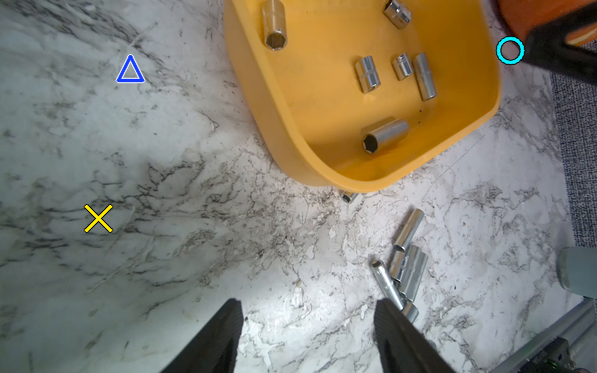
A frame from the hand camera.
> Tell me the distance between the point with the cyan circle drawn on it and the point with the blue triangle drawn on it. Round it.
approx 0.56 m
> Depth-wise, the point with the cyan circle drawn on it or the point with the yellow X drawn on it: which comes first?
The point with the yellow X drawn on it is nearer.
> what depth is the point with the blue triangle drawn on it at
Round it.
0.12 m from the camera.
